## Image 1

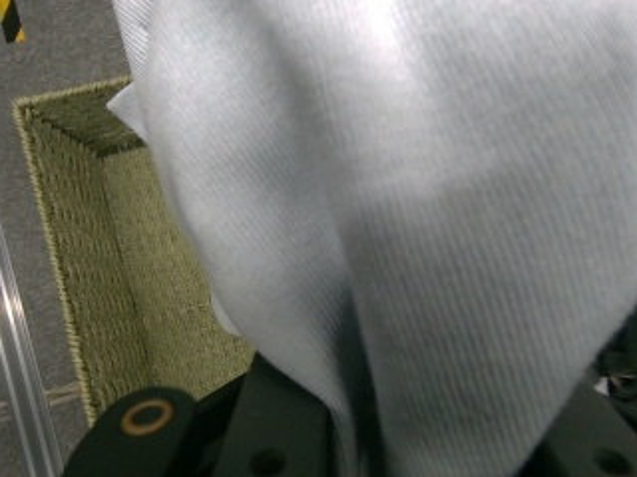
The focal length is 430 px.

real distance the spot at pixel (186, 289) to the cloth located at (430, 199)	41.7 cm
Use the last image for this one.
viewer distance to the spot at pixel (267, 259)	6.7 cm
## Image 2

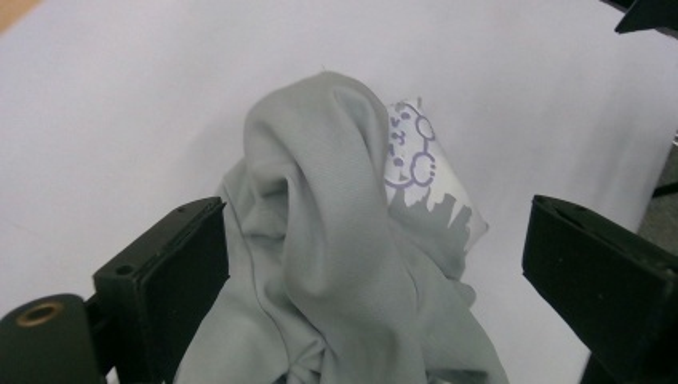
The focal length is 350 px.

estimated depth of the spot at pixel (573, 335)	24.0 cm
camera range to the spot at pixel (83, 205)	24.2 cm
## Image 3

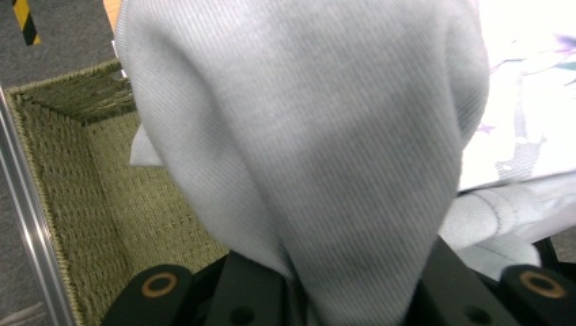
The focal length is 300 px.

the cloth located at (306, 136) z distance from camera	5.6 cm
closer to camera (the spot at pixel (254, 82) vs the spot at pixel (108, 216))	The spot at pixel (254, 82)
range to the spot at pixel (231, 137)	6.3 cm
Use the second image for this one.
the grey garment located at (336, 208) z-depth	14.0 cm
